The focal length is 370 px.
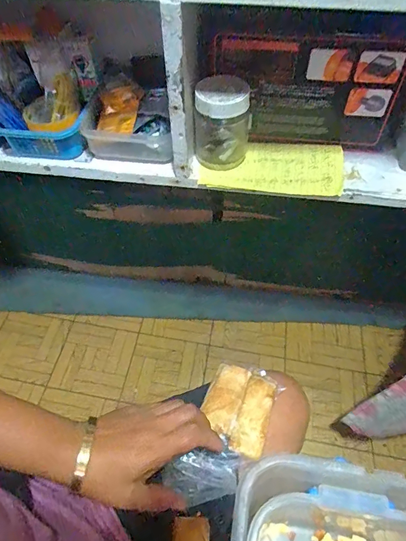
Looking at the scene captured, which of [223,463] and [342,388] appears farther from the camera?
[342,388]

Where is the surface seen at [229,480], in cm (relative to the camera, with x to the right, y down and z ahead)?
(2.6, 20.8, 36.8)

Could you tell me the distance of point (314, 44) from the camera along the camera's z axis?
1.456 feet

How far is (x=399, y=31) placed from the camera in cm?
42.1

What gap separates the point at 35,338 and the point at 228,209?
691 mm

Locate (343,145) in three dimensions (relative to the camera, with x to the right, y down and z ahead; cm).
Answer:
(20.7, -18.5, 54.8)

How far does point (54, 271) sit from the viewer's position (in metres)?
1.199

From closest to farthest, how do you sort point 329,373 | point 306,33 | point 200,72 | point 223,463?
point 223,463, point 306,33, point 200,72, point 329,373

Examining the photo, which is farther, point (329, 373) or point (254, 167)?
point (329, 373)

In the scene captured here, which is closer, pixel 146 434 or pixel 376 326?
pixel 146 434

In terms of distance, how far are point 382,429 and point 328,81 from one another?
66.6 centimetres

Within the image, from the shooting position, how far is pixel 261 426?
1.354 ft

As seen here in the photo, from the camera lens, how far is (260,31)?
0.436 meters

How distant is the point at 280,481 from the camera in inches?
17.90

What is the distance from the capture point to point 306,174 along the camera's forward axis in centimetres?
52.0

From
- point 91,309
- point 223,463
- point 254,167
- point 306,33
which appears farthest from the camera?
point 91,309

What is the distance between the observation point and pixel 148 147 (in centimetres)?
52.0

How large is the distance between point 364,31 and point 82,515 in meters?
0.593

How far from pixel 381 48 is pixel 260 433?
0.468m

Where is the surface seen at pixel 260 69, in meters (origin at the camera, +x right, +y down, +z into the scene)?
(0.074, -0.260, 0.480)

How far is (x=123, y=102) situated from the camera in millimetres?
547

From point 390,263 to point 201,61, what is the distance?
2.782ft

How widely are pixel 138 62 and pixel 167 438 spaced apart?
1.860 feet
